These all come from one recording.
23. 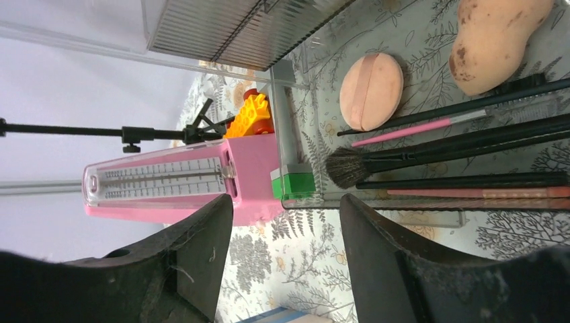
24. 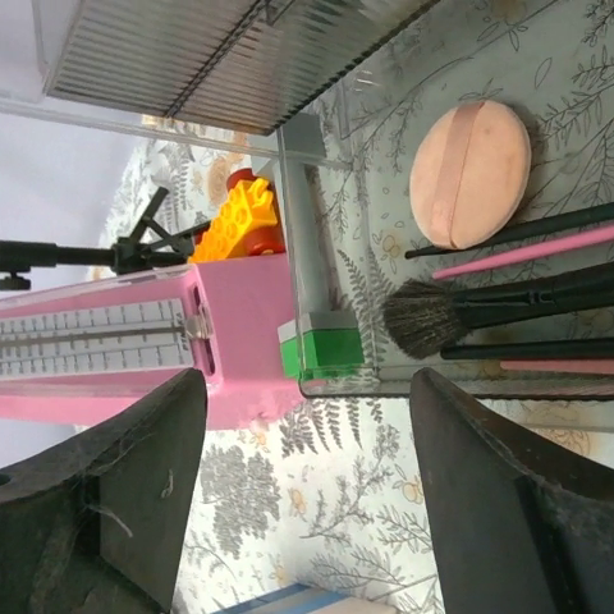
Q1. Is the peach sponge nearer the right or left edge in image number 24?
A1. right

